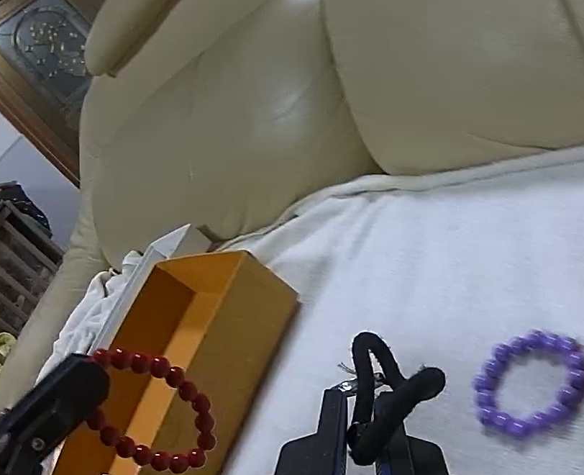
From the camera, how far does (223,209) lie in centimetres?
56.1

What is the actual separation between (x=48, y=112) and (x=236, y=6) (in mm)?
2650

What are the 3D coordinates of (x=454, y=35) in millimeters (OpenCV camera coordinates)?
(119, -159, 299)

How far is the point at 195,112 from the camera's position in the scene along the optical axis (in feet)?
1.901

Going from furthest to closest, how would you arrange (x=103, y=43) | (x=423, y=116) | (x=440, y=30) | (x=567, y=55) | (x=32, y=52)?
(x=32, y=52) > (x=103, y=43) > (x=423, y=116) > (x=440, y=30) > (x=567, y=55)

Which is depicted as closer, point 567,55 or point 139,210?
point 567,55

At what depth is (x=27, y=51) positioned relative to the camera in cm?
253.8

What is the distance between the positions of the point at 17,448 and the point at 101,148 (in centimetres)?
99.7

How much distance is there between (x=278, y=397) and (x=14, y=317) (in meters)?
1.981

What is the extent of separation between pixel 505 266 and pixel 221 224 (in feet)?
1.319

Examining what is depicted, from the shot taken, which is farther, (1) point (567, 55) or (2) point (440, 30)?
(2) point (440, 30)

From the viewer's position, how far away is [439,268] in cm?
27.7

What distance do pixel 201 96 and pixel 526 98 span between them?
0.429 m

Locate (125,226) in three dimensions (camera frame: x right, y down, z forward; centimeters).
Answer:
(-30.9, -2.6, 78.1)

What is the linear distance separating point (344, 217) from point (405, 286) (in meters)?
0.138

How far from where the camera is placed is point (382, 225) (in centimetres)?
36.5

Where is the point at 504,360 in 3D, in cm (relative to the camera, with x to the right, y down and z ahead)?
(10.2, 5.8, 18.9)

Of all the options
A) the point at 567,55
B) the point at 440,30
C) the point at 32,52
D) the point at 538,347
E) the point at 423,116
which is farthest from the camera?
the point at 32,52

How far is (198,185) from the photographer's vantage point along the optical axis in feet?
1.905

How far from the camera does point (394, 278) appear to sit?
0.985ft

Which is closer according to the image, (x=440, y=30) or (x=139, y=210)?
(x=440, y=30)

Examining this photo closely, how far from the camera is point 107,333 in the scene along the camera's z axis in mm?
585

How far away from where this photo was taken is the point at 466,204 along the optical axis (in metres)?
0.308
